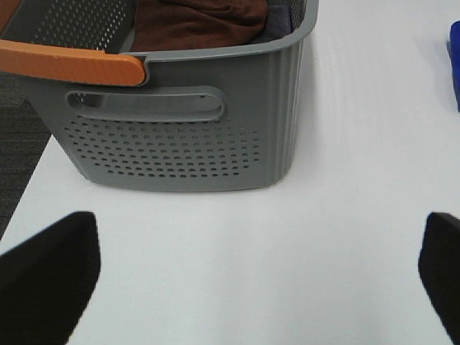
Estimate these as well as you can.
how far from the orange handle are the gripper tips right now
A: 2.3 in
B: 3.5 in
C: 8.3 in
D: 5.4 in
C
